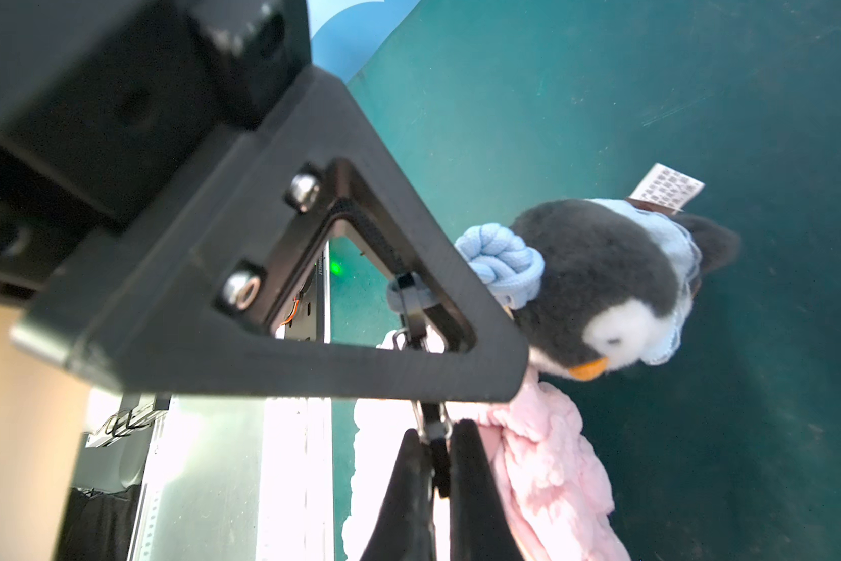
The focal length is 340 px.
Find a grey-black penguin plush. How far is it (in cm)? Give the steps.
Location: (628, 260)
Edge pixels: (625, 201), (625, 366)
Apparent size = 366 − 201 = 165 px
Real size ≈ 5.8 cm
Depth = focal length × real size / apparent size = 340 × 5.8 / 165 = 12.0 cm
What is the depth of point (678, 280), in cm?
11.9
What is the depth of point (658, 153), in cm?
20.5
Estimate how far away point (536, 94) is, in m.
0.28
